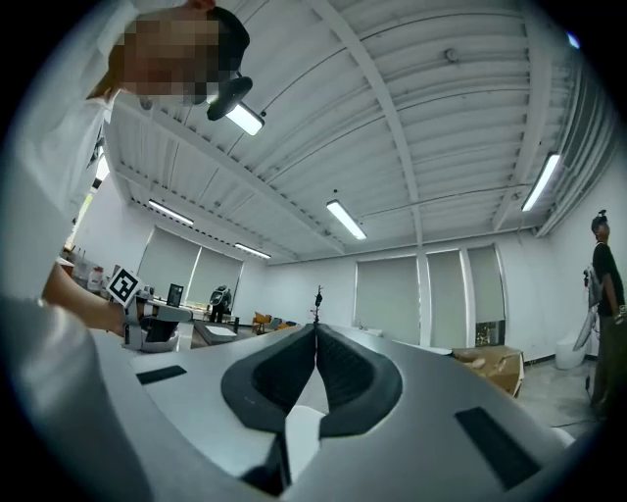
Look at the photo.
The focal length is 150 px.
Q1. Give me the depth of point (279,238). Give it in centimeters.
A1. approximately 430.5cm

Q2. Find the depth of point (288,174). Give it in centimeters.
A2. approximately 205.1cm

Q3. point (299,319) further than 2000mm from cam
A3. yes

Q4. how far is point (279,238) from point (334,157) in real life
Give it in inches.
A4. approximately 118.7in

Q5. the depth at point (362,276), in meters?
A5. approximately 3.949m

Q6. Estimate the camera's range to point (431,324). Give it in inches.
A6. approximately 99.2in

